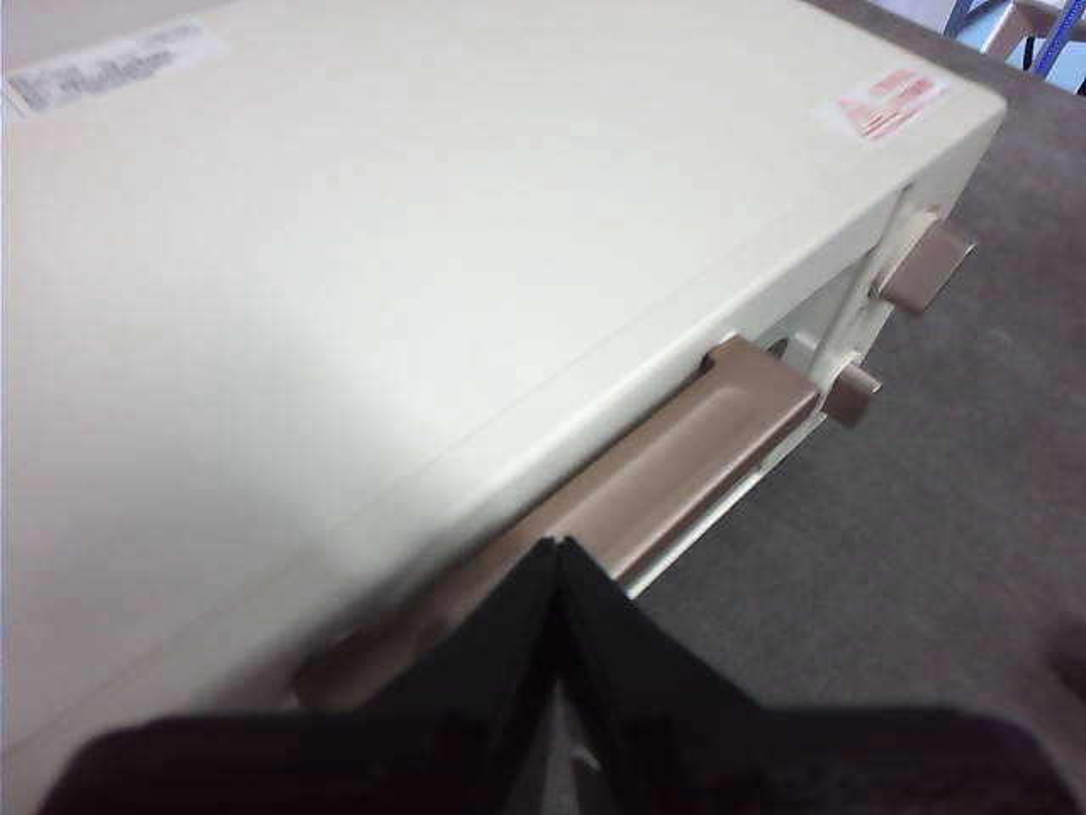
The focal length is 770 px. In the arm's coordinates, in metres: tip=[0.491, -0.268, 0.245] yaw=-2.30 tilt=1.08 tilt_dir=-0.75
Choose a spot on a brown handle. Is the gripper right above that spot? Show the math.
Brown handle: pixel (654, 483)
Going straight down, the gripper lands at: (559, 635)
Gap right in the image: about 0.021 m
Gap up in the image: about 0.041 m
Image right, in the arm's axes = (cos(yaw), sin(yaw)) = (cos(-2.30), sin(-2.30)) = (-0.666, -0.746)
Image up, in the arm's axes = (-sin(yaw), cos(yaw)) = (0.746, -0.666)
Move = gap right * image right + gap up * image up = 0.021 * (-0.666, -0.746) + 0.041 * (0.746, -0.666) = (0.017, -0.043) m
Goal = tip + move = (0.491, -0.268) + (0.017, -0.043) = (0.508, -0.311) m
Distance to move = sqrt(0.017^2 + (-0.043)^2) = 0.046 m
Lined up (within 0.02 m)? 0.046 >= 0.02, so no
